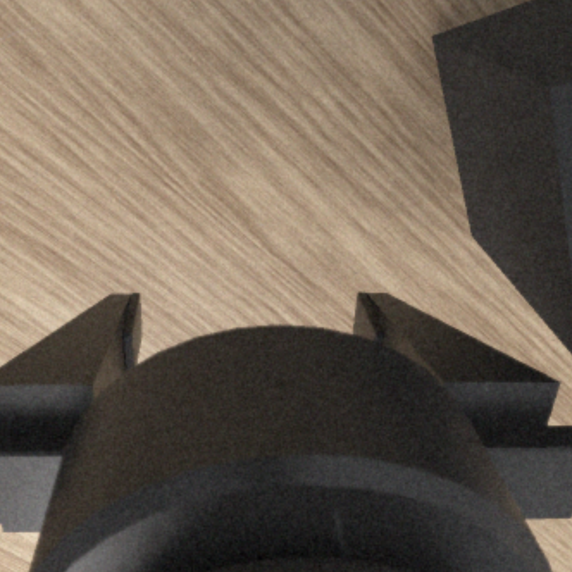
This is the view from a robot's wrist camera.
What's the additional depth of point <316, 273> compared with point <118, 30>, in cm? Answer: 4.4
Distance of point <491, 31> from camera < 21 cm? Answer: Yes.
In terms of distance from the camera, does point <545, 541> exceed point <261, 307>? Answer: Yes.
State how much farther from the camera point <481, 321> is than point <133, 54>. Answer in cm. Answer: 5.5
